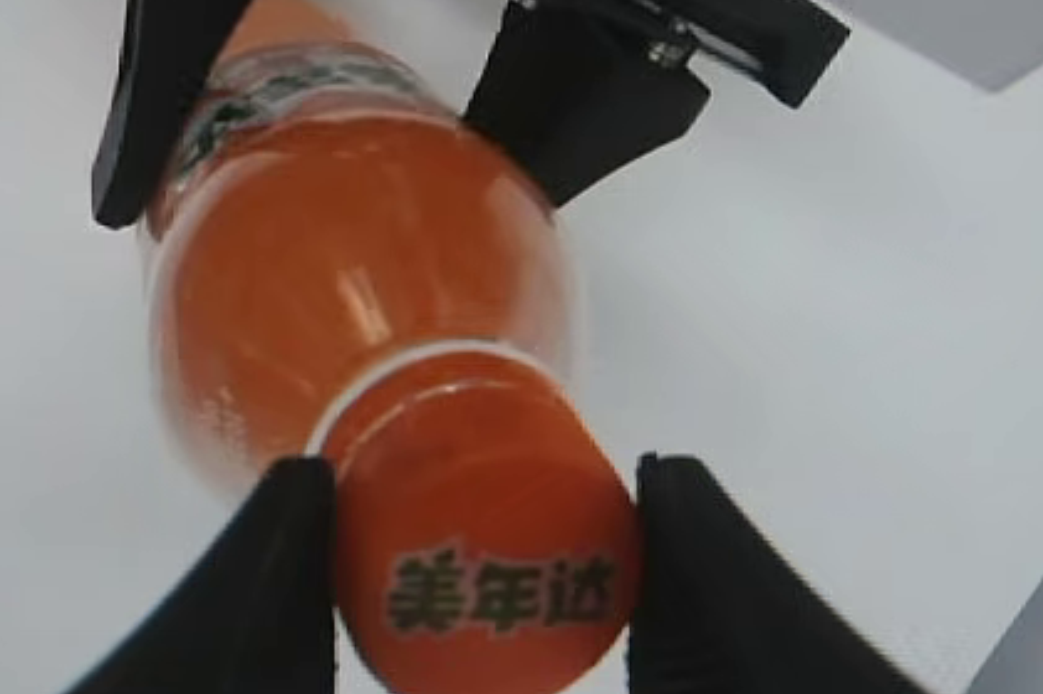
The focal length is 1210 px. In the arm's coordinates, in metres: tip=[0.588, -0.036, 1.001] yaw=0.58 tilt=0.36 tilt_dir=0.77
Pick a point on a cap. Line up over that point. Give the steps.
Cap: at (484, 583)
Going straight down, the gripper lands at: (489, 560)
Gap right in the image ~ -0.004 m
Gap up in the image ~ 0.005 m
Image right, in the arm's axes = (cos(yaw), sin(yaw)) = (cos(0.58), sin(0.58)) = (0.836, 0.548)
Image up, in the arm's axes = (-sin(yaw), cos(yaw)) = (-0.548, 0.836)
Move = gap right * image right + gap up * image up = -0.004 * (0.836, 0.548) + 0.005 * (-0.548, 0.836) = (-0.006, 0.002) m
Goal = tip + move = (0.588, -0.036) + (-0.006, 0.002) = (0.582, -0.034) m
Length of the move = sqrt((-0.006)**2 + 0.002**2) = 0.006 m
Already lined up (within 0.02 m)? 0.006 < 0.02, so yes
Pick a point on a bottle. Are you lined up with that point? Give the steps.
Bottle: at (338, 278)
Going straight down, the gripper lands at: (489, 560)
Gap right in the image ~ -0.005 m
Gap up in the image ~ 0.019 m
Image right, in the arm's axes = (cos(yaw), sin(yaw)) = (cos(0.58), sin(0.58)) = (0.836, 0.548)
Image up, in the arm's axes = (-sin(yaw), cos(yaw)) = (-0.548, 0.836)
Move = gap right * image right + gap up * image up = -0.005 * (0.836, 0.548) + 0.019 * (-0.548, 0.836) = (-0.015, 0.013) m
Goal = tip + move = (0.588, -0.036) + (-0.015, 0.013) = (0.573, -0.023) m
Length of the move = sqrt((-0.015)**2 + 0.013**2) = 0.01985 m
Lined up (within 0.02 m)? 0.01985 < 0.02, so yes
